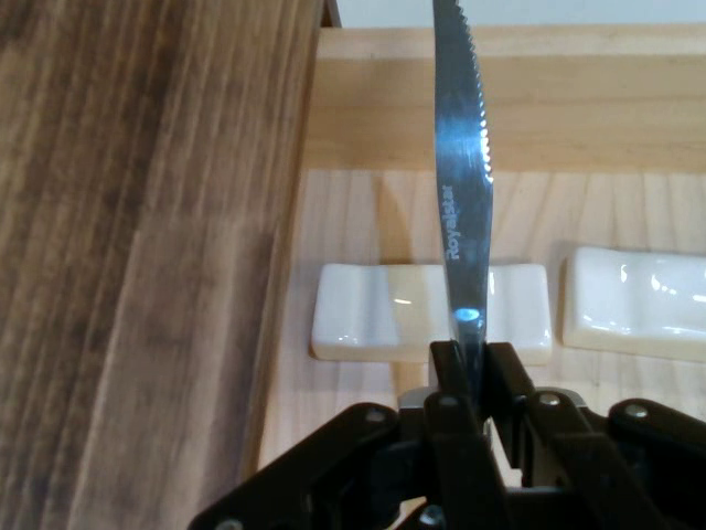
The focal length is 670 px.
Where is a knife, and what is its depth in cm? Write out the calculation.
Position in the image: (464, 181)
Opposite edges: (438, 201), (491, 197)
Span in the image = sqrt((491 - 438)^2 + (201 - 197)^2) = 53 px
Actual span ≈ 1.4 cm
Depth = focal length * actual span / span in the image = 670 * 1.4 / 53 = 17.7 cm
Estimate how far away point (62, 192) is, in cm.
23.4
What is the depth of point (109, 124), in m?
0.243
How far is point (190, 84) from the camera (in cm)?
24.6
